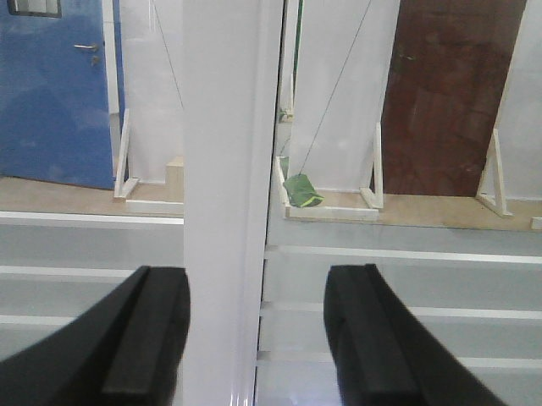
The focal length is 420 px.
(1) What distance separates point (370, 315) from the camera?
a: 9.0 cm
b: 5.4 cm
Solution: a: 9.0 cm
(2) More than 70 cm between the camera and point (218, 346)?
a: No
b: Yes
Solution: a: No
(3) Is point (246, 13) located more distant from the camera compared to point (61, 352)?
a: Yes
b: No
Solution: a: Yes
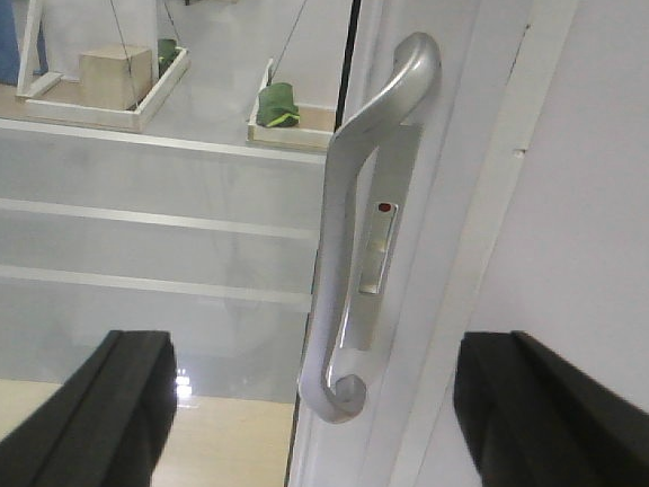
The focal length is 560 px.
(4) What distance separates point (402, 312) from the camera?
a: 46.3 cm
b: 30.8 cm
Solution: a: 46.3 cm
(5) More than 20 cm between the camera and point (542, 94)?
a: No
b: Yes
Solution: b: Yes
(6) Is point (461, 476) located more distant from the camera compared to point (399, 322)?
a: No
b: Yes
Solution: b: Yes
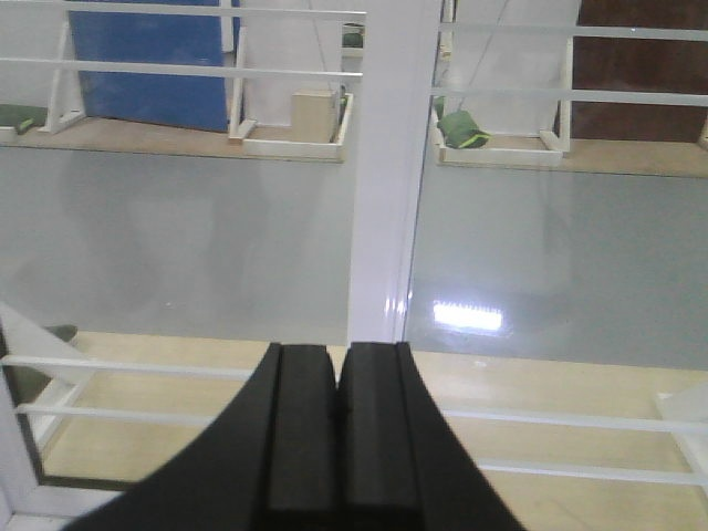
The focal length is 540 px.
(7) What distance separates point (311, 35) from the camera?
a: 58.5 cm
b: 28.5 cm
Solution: a: 58.5 cm
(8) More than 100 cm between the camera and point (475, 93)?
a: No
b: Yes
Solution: a: No
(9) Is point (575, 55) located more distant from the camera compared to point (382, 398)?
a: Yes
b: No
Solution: a: Yes
